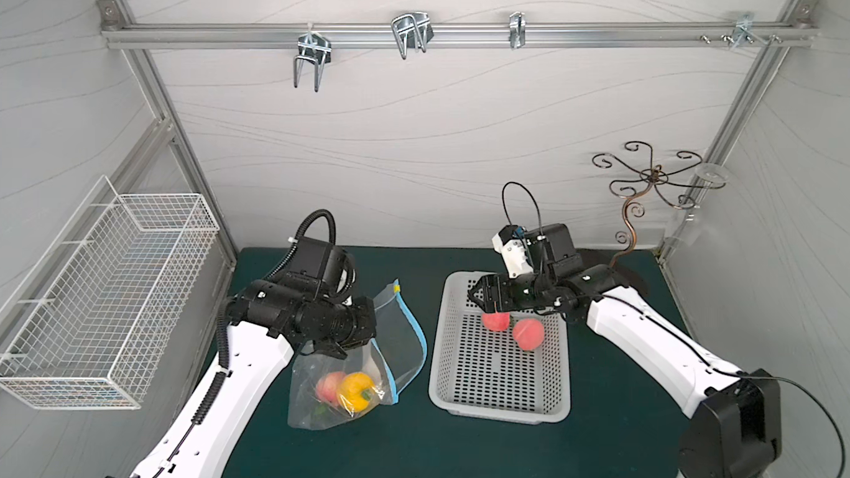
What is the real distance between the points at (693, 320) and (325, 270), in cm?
99.0
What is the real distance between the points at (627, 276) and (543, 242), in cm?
60.7
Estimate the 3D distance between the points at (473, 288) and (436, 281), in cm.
23.2
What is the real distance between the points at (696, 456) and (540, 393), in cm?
47.2
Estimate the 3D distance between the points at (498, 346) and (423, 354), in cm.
28.1
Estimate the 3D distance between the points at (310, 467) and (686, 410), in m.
0.70
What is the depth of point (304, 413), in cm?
91.9
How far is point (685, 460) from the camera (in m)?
0.52
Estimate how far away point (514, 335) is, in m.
1.02
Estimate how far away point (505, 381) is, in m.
0.99
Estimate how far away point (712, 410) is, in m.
0.46
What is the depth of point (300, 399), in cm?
92.9
